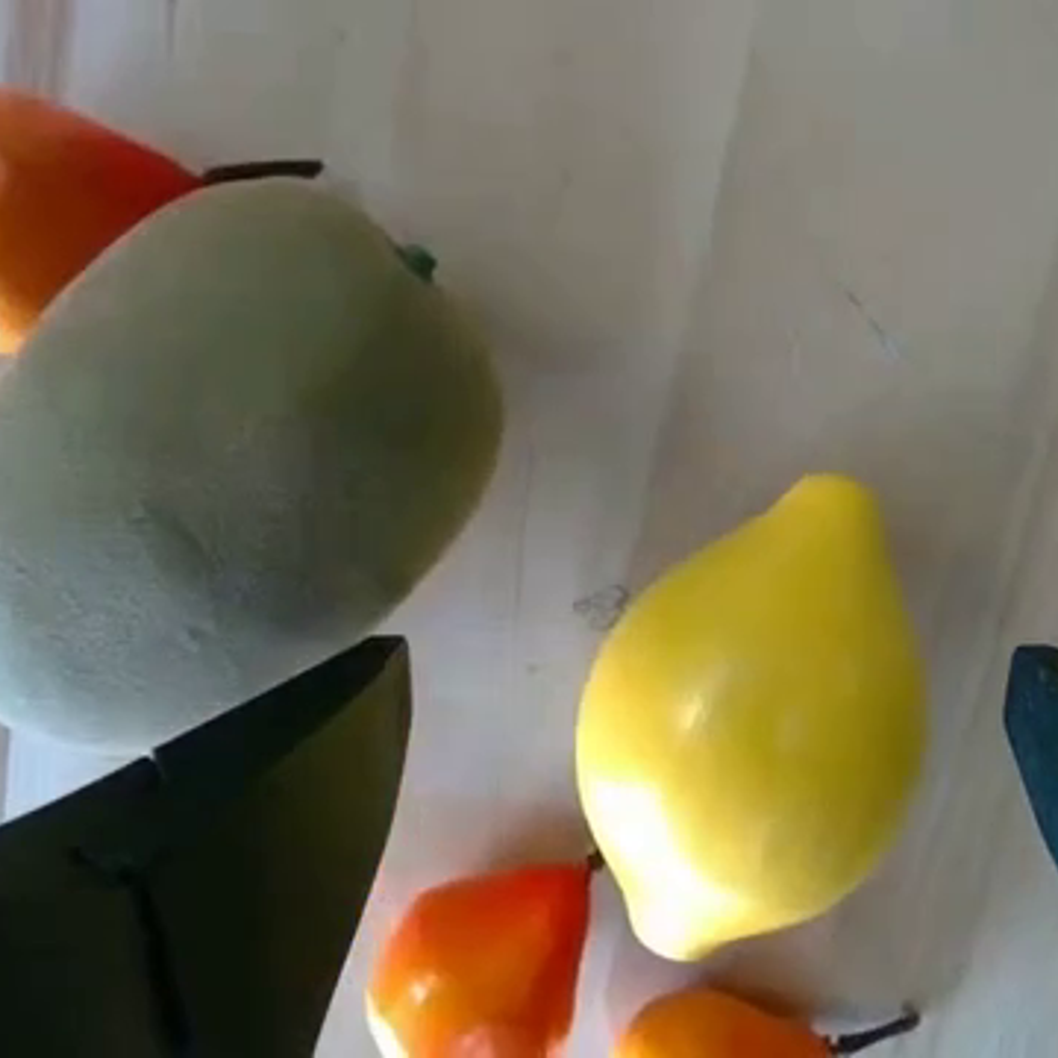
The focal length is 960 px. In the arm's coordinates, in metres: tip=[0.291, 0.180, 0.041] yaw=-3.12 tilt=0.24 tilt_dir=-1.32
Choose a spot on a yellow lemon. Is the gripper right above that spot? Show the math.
Yellow lemon: at (753, 715)
Going straight down, the gripper lands at: (713, 701)
Offset right in the image: about 0.005 m
Offset up in the image: about -0.002 m
Image right, in the arm's axes = (cos(yaw), sin(yaw)) = (cos(-3.12), sin(-3.12)) = (-1.000, -0.022)
Image up, in the arm's axes = (-sin(yaw), cos(yaw)) = (0.022, -1.000)
Move = offset right * image right + offset up * image up = 0.005 * (-1.000, -0.022) + (-0.002) * (0.022, -1.000) = (-0.005, 0.002) m
Target = tip + move = (0.291, 0.180) + (-0.005, 0.002) = (0.286, 0.182) m
Length of the move = sqrt((-0.005)^2 + 0.002^2) = 0.005 m
Lined up (within 0.02 m)? 0.005 < 0.02, so yes
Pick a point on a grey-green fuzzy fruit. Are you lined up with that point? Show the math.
Grey-green fuzzy fruit: at (210, 504)
Going straight down, the gripper lands at: (713, 701)
Offset right in the image: about -0.049 m
Offset up in the image: about 0.024 m
Image right, in the arm's axes = (cos(yaw), sin(yaw)) = (cos(-3.12), sin(-3.12)) = (-1.000, -0.022)
Image up, in the arm's axes = (-sin(yaw), cos(yaw)) = (0.022, -1.000)
Move = offset right * image right + offset up * image up = -0.049 * (-1.000, -0.022) + 0.024 * (0.022, -1.000) = (0.050, -0.023) m
Target = tip + move = (0.291, 0.180) + (0.050, -0.023) = (0.341, 0.157) m
Length of the move = sqrt(0.050^2 + (-0.023)^2) = 0.055 m
Lined up (within 0.02 m)? 0.055 >= 0.02, so no
